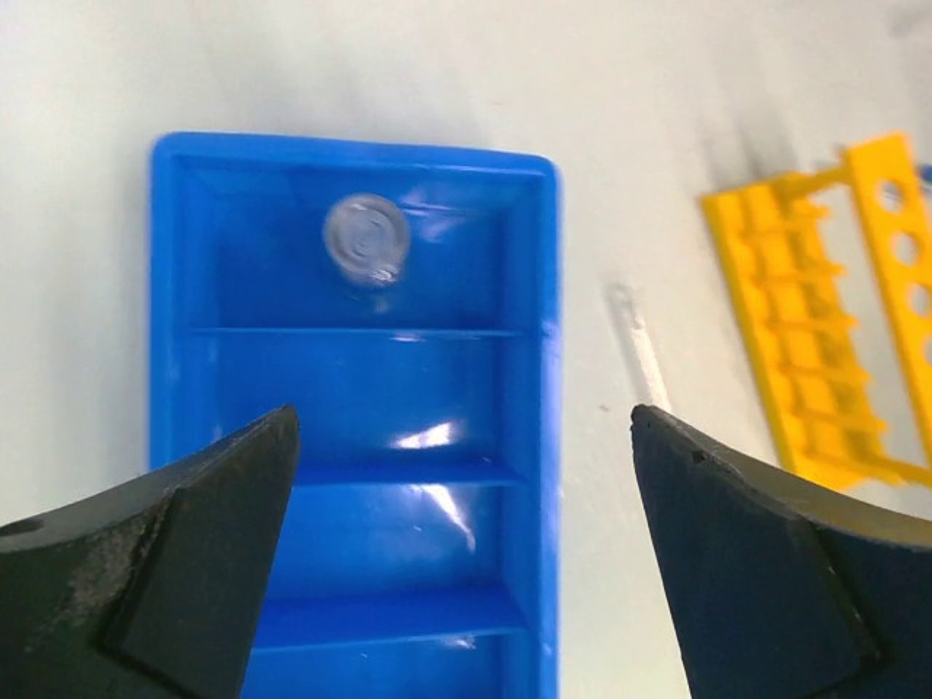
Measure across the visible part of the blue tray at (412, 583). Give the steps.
Actual size ≈ 19.6 cm
Edge pixels: (150, 415), (558, 418)
Size in pixels = sqrt((558 - 150)^2 + (418 - 415)^2) = 408 px
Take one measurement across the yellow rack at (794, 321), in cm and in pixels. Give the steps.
Actual size ≈ 21.7 cm
Edge pixels: (805, 175), (899, 482)
Size in pixels = sqrt((899 - 805)^2 + (482 - 175)^2) = 321 px
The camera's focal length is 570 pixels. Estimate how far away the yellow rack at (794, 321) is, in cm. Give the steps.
Distance = focal length * actual size / size in pixels = 570 * 21.7 / 321 = 38.5 cm
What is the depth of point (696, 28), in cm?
40.4
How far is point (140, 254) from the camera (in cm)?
33.6
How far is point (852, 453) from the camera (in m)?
0.41
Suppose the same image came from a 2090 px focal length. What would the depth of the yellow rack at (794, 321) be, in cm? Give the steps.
Distance = focal length * actual size / size in pixels = 2090 * 21.7 / 321 = 141.3 cm
